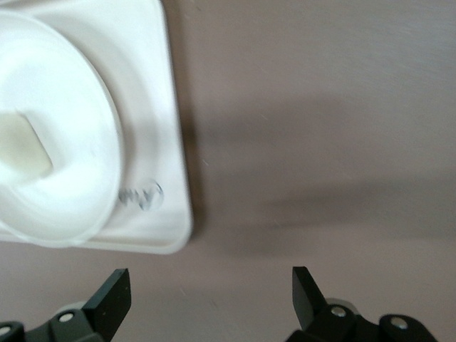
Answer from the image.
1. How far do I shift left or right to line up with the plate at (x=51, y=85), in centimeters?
left by 15 centimeters
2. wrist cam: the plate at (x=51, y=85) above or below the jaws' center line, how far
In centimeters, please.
up by 13 centimeters
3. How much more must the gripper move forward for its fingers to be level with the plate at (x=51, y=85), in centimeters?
9 centimeters
